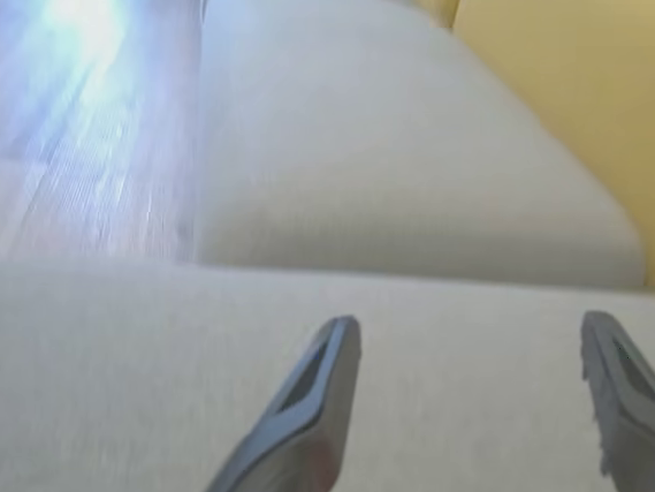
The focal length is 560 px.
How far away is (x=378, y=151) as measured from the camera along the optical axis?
0.689 m

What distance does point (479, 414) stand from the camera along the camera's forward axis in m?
0.343

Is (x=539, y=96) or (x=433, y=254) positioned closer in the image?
(x=433, y=254)

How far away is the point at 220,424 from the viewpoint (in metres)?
0.320

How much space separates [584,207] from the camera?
712mm

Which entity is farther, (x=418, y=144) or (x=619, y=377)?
(x=418, y=144)

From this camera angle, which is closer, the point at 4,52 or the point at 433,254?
the point at 433,254

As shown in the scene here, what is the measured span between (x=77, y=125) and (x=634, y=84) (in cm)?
115.0

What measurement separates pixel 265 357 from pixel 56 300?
137 millimetres

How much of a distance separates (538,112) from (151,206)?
0.768 meters

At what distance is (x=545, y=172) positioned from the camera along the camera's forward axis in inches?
30.28

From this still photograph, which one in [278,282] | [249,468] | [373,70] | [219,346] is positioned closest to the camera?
[249,468]

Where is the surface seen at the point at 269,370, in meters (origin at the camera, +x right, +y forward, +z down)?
(-0.034, 0.359, 0.076)

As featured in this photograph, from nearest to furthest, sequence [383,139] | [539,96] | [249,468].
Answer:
[249,468] → [383,139] → [539,96]

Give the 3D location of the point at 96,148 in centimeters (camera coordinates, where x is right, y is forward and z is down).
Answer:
(-46.5, 131.5, -20.0)

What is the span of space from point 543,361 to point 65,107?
1324 mm

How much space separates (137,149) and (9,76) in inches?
15.77

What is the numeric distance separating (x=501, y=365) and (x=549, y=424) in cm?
5.8

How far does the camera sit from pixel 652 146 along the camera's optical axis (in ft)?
2.542

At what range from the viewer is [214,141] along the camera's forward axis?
2.558 feet

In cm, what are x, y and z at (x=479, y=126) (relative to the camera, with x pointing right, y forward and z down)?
(22.5, 82.9, -18.1)

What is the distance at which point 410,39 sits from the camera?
1144 millimetres

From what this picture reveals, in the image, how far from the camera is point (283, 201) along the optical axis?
0.613m
